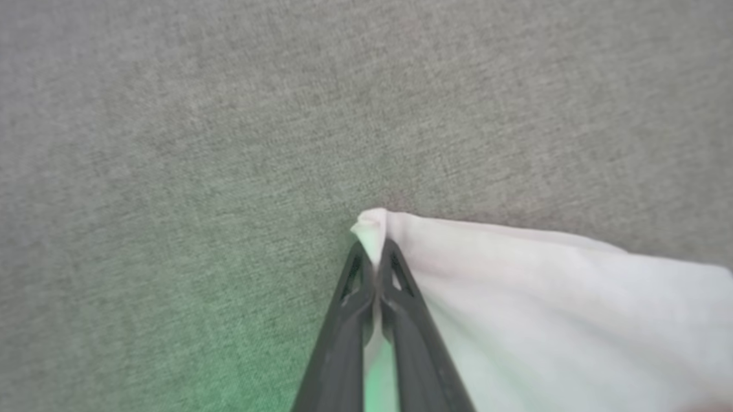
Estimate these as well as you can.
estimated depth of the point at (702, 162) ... 4.5 inches
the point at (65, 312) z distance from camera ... 4.2 inches
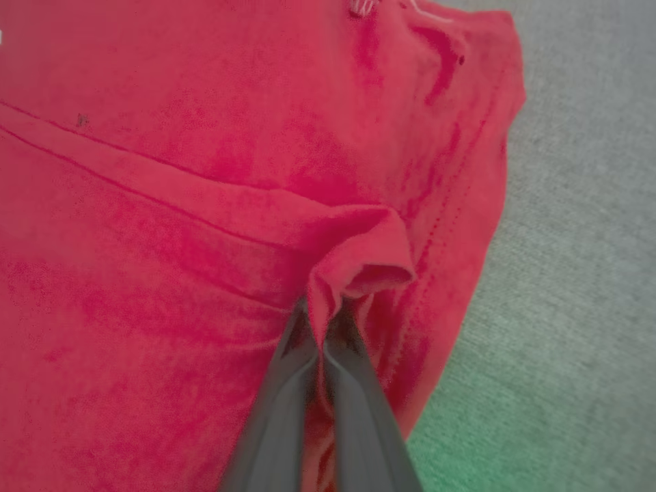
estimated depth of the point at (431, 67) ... 5.0 inches
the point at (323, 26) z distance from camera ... 5.2 inches
